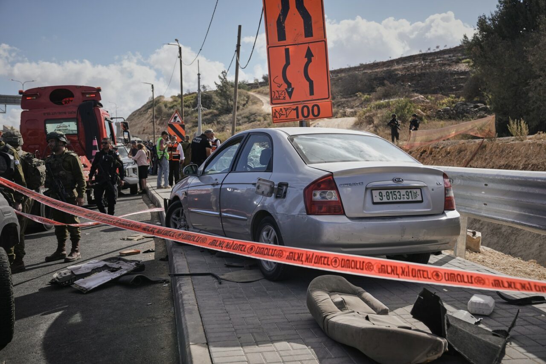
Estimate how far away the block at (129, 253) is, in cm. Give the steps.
Edges: (119, 253), (140, 251)
True size ≈ 31.6 cm
Size in pixels = sqrt((140 - 119)^2 + (253 - 251)^2) = 21 px
Focal length ≈ 650 px
Distance = focal length * true size / size in pixels = 650 * 31.6 / 21 = 978.1 cm
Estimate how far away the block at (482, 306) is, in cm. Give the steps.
Edges: (467, 304), (494, 304)
True size ≈ 20.0 cm
Size in pixels = 494 - 467 = 27 px
Distance = focal length * true size / size in pixels = 650 * 20.0 / 27 = 481.5 cm
